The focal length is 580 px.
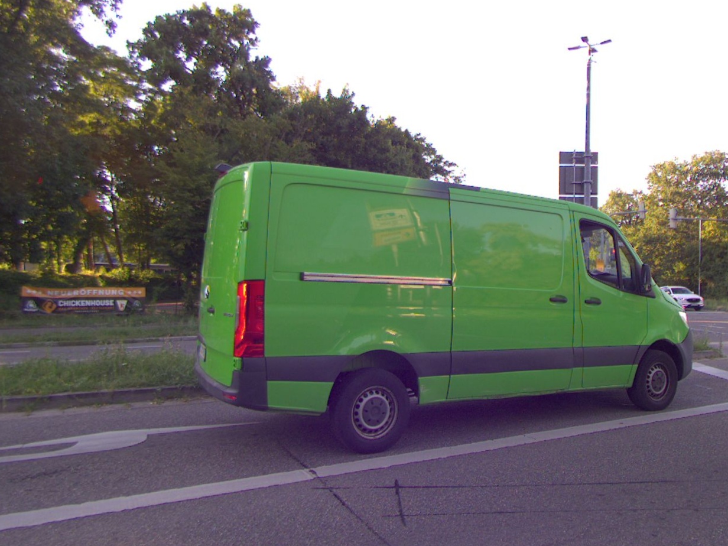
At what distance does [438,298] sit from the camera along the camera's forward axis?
5238mm

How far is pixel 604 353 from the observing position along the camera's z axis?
6.04 meters

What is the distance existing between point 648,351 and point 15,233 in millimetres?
21447

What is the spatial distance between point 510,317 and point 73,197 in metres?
20.6

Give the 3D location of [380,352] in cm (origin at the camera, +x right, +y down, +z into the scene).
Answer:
(16, 69, 525)

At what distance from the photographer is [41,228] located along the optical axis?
22.1 m

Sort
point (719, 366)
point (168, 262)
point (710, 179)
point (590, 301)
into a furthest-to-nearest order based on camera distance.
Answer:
point (710, 179) > point (168, 262) > point (719, 366) > point (590, 301)

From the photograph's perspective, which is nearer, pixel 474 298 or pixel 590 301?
pixel 474 298

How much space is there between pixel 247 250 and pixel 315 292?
2.01ft

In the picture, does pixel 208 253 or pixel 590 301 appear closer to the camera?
pixel 208 253

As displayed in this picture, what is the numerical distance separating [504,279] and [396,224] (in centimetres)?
126

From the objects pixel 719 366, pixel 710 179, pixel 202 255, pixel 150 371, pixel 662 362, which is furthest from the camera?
pixel 710 179

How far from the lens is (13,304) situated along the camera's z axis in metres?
20.7

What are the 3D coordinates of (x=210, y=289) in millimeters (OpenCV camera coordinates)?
(-1228, 134, 4919)

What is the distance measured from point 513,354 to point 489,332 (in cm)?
33

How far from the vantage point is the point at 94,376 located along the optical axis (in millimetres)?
7420

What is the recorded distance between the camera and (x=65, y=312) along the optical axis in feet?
69.0

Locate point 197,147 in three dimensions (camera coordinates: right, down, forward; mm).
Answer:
(-6977, -5139, 25890)

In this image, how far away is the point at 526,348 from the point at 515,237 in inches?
42.4

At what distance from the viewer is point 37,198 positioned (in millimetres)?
22445

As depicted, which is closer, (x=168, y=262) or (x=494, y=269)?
(x=494, y=269)

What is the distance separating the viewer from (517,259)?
568 centimetres

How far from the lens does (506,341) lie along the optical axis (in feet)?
18.0
